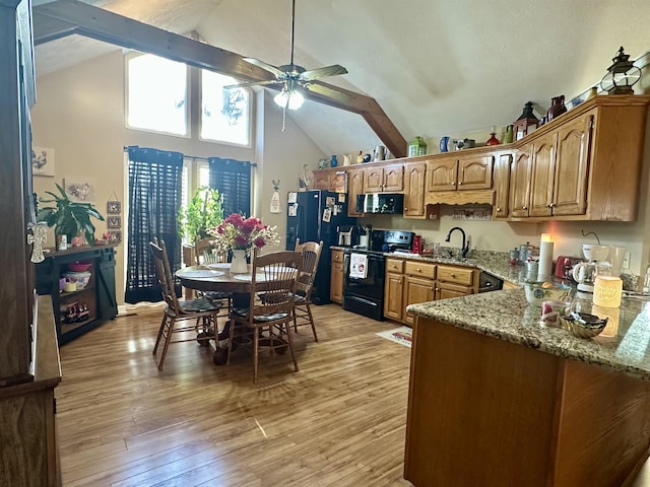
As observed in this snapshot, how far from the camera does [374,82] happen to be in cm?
430

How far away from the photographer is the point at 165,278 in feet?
9.81

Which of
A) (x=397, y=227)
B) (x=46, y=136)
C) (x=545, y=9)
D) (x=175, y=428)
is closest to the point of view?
(x=175, y=428)

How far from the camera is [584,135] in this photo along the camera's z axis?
7.83 ft

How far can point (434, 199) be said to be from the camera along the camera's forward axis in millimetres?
4438

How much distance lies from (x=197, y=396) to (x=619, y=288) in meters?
2.60

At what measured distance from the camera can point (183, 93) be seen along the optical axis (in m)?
5.11

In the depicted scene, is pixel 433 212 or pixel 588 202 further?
pixel 433 212

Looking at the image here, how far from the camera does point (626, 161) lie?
228cm

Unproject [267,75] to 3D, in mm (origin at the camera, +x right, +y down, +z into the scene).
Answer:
(-662, -1940, 4117)

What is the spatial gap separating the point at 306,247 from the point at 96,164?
2.85m

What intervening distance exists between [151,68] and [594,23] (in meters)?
4.90

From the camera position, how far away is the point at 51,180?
4.10 m

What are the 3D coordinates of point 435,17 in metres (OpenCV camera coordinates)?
(0.96, -1.98, 3.12)

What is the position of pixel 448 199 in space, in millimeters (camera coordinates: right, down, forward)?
(1481, -530, 4281)

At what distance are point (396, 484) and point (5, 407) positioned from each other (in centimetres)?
163

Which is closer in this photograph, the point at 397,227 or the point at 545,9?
the point at 545,9

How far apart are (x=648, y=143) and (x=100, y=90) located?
5348mm

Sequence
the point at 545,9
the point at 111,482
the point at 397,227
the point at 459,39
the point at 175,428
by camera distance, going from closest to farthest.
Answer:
the point at 111,482
the point at 175,428
the point at 545,9
the point at 459,39
the point at 397,227

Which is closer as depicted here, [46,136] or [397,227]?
[46,136]

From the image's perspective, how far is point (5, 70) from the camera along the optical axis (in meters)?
0.88

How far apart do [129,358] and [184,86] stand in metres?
3.81

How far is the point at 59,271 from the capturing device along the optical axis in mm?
3533
